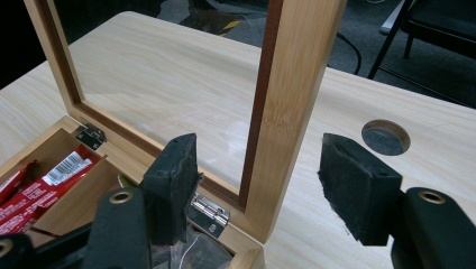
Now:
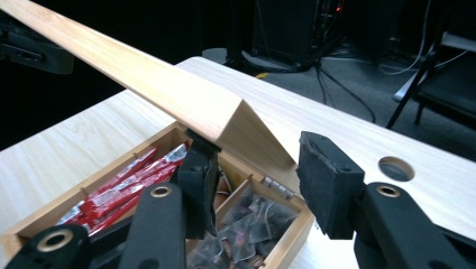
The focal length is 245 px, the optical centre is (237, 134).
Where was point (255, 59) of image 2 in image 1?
[223, 6]
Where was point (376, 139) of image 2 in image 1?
[359, 96]
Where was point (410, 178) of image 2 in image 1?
[404, 148]
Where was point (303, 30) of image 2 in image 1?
out of view
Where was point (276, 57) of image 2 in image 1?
[247, 0]
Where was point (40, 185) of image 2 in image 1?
out of view
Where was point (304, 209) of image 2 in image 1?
[242, 250]
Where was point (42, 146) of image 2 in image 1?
out of view
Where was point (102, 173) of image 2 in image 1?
out of view
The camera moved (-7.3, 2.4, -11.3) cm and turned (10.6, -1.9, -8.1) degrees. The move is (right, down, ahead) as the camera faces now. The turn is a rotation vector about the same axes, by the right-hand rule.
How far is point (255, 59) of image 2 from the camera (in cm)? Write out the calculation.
Same point in image 1: (223, 6)
Lens distortion: small
Corrected for the turn = (223, 6) rotated by (-10.6, 1.9, 8.1) degrees = (246, 59)
Parallax in x = 246 − 255 = -9 px, too small to triangulate
Estimated depth ≈ 191.7 cm
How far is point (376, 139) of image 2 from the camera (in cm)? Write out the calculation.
Same point in image 1: (359, 96)
Lens distortion: small
Corrected for the turn = (359, 96) rotated by (-10.6, 1.9, 8.1) degrees = (370, 160)
Parallax in y = 160 − 139 = 21 px
Pixels from centre = 160 − 134 = 26 px
Depth = (focal length × move down − pixels from centre × move ahead) ÷ parallax = (245 × 2.4 − 26 × (-11.3)) ÷ 21 = (588 − (-293.8)) ÷ 21 = 881.8 ÷ 21 = 42.0 cm
